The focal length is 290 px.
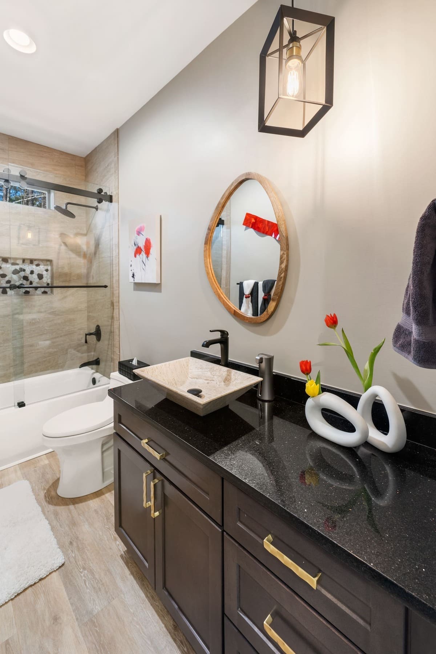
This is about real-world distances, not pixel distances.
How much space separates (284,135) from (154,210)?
1207 millimetres

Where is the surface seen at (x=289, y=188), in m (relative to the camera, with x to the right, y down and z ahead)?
(0.32, -0.61, 1.31)

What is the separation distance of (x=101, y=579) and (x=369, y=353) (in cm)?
161

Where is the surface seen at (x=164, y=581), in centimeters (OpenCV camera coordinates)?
(-21, 100, 116)

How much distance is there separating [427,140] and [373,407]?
2.86ft

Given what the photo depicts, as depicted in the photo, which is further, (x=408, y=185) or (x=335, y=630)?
(x=408, y=185)

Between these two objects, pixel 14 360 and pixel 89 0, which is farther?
pixel 14 360

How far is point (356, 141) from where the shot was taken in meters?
1.08

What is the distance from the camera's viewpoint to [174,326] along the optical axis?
6.55ft

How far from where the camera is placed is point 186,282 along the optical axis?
1.88 metres

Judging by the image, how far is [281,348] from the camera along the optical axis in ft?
4.53

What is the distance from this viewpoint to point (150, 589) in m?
1.38

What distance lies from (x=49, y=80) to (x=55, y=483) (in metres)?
2.74

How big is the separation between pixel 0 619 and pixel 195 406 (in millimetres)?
1284

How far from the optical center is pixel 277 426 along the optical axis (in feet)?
3.57

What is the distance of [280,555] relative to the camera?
69 cm

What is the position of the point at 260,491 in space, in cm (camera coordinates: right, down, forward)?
(11, 41, 73)

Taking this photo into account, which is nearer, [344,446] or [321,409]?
[344,446]

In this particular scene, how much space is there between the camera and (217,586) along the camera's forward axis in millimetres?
886

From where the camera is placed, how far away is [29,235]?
102 inches

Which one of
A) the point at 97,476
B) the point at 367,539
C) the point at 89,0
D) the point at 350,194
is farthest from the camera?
the point at 97,476

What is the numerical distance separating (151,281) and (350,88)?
5.04 ft

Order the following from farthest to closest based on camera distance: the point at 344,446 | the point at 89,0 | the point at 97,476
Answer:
the point at 97,476, the point at 89,0, the point at 344,446
